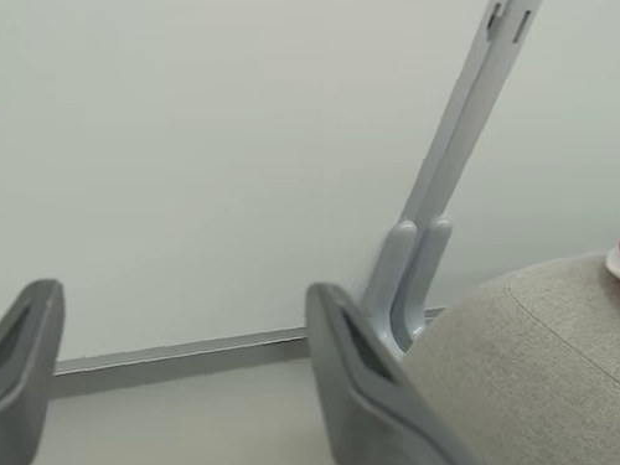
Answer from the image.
At which pixel can you see a grey upright post, and how far away, in inches? (461, 140), 31 in
Guess how far the spot at pixel (389, 427) is from the lens. A rough figure will do. 3 in
